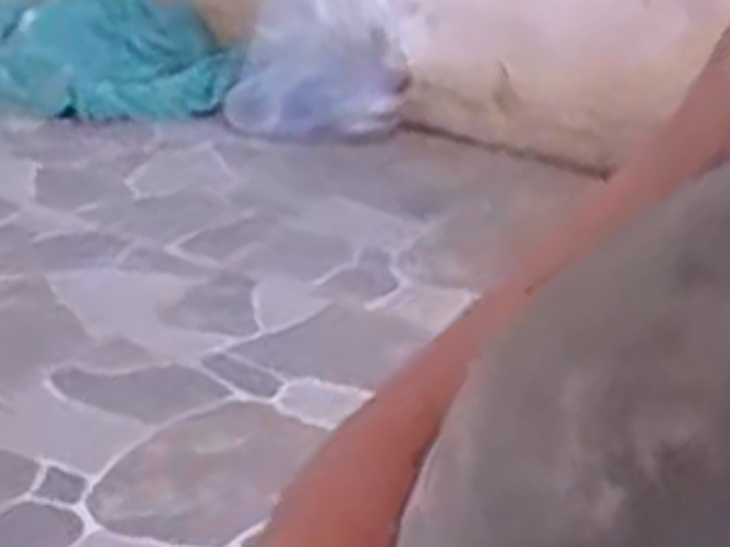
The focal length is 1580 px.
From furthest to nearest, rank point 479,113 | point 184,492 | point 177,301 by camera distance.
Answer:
point 479,113
point 177,301
point 184,492

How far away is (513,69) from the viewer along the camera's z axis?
1405 millimetres

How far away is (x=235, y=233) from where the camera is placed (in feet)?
3.939

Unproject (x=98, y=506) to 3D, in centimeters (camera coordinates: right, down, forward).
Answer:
(-14.9, 13.1, 89.0)

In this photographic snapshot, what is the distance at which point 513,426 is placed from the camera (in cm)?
24.0

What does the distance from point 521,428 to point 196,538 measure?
661 mm

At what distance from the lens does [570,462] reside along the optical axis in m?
0.225

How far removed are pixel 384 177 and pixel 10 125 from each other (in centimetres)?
31.4

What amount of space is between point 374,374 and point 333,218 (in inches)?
8.57

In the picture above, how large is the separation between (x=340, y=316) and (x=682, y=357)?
92.0 cm

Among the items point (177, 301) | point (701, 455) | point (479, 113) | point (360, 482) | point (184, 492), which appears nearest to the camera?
point (701, 455)

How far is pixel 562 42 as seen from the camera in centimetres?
140.7

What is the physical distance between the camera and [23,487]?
0.899 meters

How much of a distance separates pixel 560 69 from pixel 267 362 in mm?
502

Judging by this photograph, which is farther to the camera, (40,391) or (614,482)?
(40,391)

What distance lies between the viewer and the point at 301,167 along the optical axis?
1.304 m

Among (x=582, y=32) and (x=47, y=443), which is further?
(x=582, y=32)

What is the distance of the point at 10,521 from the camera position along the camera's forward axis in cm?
87.4

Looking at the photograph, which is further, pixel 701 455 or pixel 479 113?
pixel 479 113

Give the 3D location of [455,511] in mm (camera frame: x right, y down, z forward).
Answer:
(14, 37, 250)

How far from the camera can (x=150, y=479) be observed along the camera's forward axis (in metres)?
0.925

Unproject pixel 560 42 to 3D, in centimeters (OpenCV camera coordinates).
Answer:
(17.4, -20.5, 140.8)

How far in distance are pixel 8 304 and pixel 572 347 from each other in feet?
2.917
